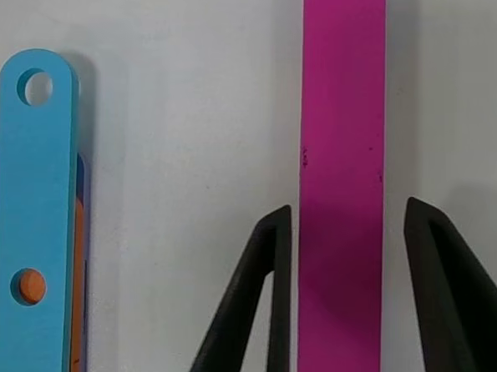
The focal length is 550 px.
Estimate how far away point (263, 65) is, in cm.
14.1
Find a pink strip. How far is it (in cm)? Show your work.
Pixel: (340, 199)
Endpoints: (300, 193), (383, 194)
Span in pixels = √((383 − 300)² + (194 − 193)²) = 83 px
Actual span ≈ 1.9 cm
Depth = focal length × actual span ÷ span in pixels = 550 × 1.9 ÷ 83 = 12.6 cm
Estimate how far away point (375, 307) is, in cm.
12.5
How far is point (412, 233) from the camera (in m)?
0.120
